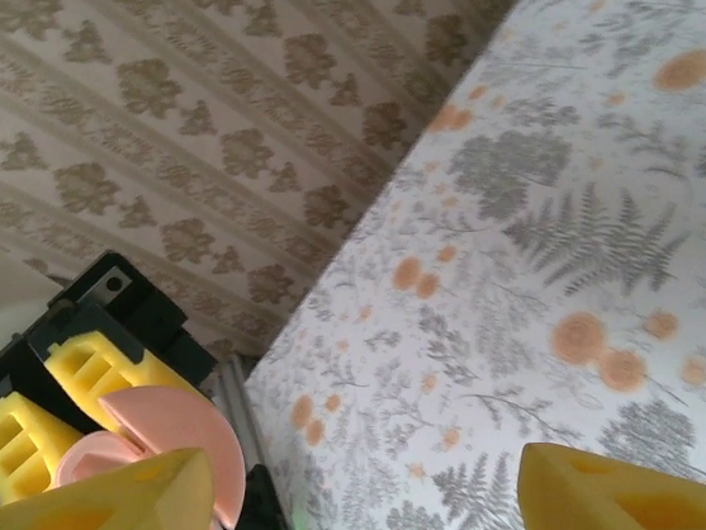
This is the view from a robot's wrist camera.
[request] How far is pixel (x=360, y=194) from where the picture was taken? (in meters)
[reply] The estimated depth of pixel (x=360, y=194) from the camera is 0.737 m.
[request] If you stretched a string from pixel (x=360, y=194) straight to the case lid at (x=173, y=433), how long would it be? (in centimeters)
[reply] The vector from pixel (x=360, y=194) to the case lid at (x=173, y=433) has a length of 63.9 cm.
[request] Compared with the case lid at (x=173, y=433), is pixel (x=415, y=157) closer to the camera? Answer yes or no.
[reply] no
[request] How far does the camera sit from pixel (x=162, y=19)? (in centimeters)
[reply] From where the picture was taken, pixel (x=162, y=19) is about 55.6 cm away.
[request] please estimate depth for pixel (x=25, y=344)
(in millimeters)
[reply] The camera sees pixel (x=25, y=344) at a depth of 176 mm.
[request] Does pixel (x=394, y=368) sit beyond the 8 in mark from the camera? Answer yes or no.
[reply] yes
